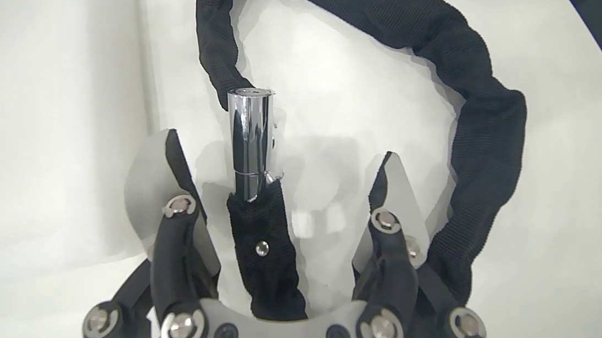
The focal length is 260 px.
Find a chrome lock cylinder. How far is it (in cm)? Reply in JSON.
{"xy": [251, 140], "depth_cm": 11.0}
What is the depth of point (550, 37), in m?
0.148
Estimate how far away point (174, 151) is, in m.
0.108
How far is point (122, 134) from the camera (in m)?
0.127
